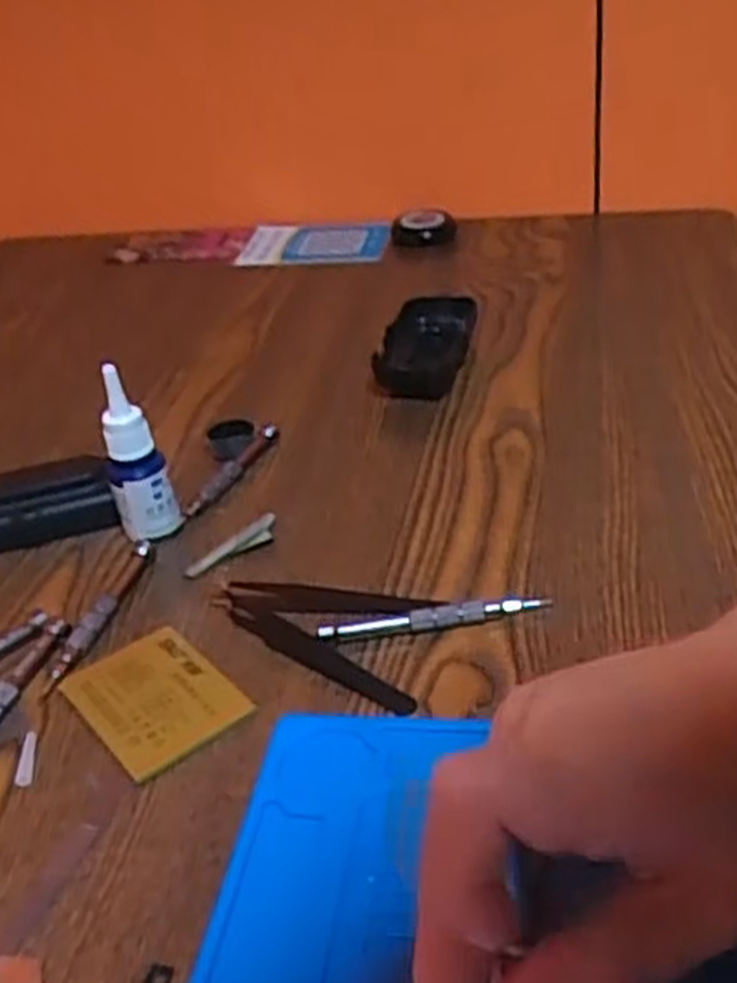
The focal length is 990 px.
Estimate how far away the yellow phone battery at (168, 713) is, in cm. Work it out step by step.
Opposite edges: (96, 736), (208, 659)
Physical size across the line of sight ≈ 5.7 cm
Size in the image = √((208 − 96)² + (736 − 659)²) = 136 px
Distance = focal length × physical size / size in the image = 990 × 5.7 / 136 = 41.5 cm
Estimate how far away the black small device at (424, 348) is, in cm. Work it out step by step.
Opposite edges: (373, 352), (467, 352)
Physical size across the line of sight ≈ 6.3 cm
Size in the image = 467 − 373 = 94 px
Distance = focal length × physical size / size in the image = 990 × 6.3 / 94 = 66.4 cm
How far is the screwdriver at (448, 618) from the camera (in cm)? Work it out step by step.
Opposite edges: (315, 635), (551, 602)
Physical size across the line of sight ≈ 10.7 cm
Size in the image = √((551 − 315)² + (635 − 602)²) = 238 px
Distance = focal length × physical size / size in the image = 990 × 10.7 / 238 = 44.5 cm
